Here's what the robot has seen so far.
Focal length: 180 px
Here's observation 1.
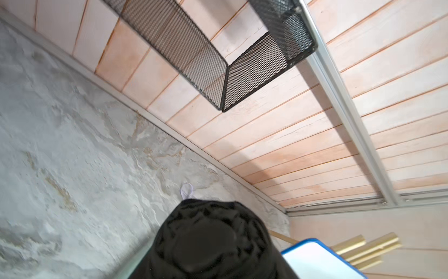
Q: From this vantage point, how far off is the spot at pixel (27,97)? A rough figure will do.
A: 29 centimetres.
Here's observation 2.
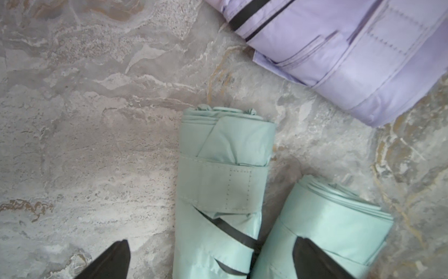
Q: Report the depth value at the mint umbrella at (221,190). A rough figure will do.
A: 12 centimetres.
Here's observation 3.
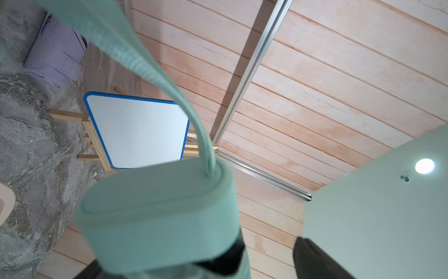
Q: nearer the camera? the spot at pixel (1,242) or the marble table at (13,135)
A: The marble table at (13,135).
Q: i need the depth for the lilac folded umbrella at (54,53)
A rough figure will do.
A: 29 centimetres.
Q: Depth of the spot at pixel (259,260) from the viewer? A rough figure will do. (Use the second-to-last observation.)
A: 14 centimetres.
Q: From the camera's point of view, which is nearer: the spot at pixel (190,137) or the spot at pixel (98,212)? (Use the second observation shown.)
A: The spot at pixel (190,137).
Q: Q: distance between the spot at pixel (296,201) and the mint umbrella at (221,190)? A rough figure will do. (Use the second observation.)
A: 5 centimetres.
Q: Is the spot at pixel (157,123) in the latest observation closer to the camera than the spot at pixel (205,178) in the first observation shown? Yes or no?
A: Yes.
